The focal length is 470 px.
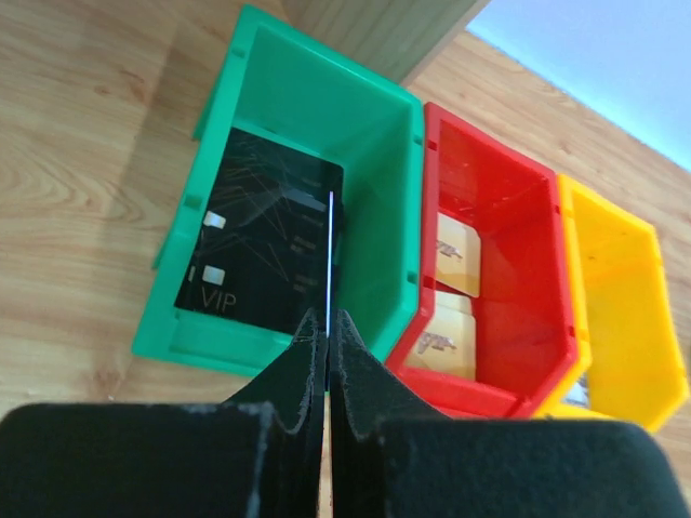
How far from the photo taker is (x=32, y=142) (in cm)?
24.1

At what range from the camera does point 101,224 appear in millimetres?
245

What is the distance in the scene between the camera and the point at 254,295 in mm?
262

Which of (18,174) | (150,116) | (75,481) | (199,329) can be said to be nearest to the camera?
(75,481)

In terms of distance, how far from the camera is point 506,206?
365 mm

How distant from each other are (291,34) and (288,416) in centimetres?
23.2

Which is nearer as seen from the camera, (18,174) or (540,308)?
(18,174)

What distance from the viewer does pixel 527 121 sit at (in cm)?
50.3

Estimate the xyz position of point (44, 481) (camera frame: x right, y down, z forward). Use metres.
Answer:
(-0.019, 0.014, 0.029)

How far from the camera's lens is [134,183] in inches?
10.31

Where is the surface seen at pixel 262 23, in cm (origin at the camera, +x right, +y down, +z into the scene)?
(-4.4, -12.3, 24.3)

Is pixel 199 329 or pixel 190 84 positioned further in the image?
pixel 190 84

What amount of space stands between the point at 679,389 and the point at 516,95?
32.6cm

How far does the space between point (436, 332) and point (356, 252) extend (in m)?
0.09

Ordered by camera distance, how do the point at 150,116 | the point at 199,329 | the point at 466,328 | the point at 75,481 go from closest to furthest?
the point at 75,481 → the point at 199,329 → the point at 150,116 → the point at 466,328

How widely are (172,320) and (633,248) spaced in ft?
1.20

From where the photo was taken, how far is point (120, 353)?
0.23 m

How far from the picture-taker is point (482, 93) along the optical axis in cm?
47.6

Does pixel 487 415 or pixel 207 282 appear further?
pixel 487 415

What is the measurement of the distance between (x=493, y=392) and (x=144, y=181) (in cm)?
24.1

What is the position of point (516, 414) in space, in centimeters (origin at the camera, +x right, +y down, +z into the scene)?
(10.6, 9.7, 29.2)

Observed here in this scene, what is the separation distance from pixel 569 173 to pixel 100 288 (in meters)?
0.47

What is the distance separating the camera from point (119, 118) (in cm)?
27.1
